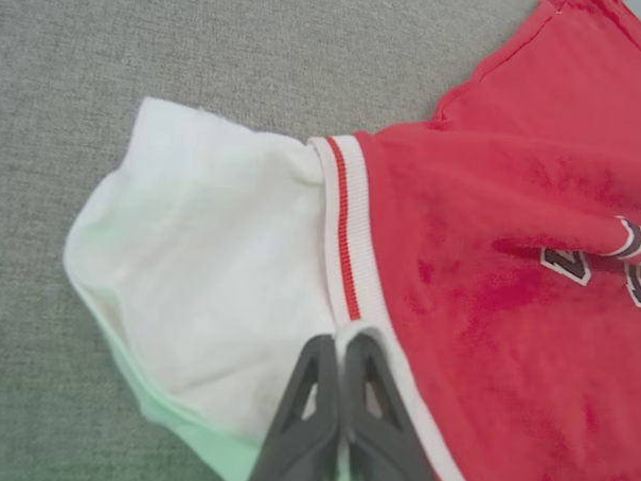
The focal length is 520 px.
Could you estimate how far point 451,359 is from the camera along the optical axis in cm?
14.7

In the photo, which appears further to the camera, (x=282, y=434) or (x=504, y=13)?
(x=504, y=13)

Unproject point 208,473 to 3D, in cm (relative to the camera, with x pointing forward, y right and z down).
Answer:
(11.8, -2.6, 5.5)

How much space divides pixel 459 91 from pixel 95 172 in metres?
0.139

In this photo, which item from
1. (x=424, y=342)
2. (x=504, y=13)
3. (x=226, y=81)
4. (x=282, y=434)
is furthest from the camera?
(x=504, y=13)

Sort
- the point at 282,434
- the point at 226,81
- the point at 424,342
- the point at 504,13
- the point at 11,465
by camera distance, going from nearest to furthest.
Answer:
the point at 282,434 < the point at 11,465 < the point at 424,342 < the point at 226,81 < the point at 504,13

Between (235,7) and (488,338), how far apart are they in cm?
15.5

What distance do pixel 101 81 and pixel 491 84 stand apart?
15.3cm

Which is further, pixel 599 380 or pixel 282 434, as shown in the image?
pixel 599 380

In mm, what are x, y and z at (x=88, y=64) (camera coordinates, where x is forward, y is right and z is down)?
(171, -72, -54)

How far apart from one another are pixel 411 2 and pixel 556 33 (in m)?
0.083

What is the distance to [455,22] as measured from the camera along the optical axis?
0.868 feet

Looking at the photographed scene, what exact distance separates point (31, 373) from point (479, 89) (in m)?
0.191

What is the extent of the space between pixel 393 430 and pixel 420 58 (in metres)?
0.192

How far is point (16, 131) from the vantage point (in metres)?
0.149

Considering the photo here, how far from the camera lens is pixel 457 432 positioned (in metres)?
0.133

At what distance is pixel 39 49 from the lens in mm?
168

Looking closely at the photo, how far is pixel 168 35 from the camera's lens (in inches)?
7.46

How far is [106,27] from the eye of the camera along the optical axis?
0.598 ft

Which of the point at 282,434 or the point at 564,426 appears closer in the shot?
the point at 282,434

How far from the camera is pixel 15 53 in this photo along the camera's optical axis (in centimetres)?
16.4

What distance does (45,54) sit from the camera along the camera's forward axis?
16.7 cm

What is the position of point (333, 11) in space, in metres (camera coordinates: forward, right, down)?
(0.232, 0.006, -0.097)
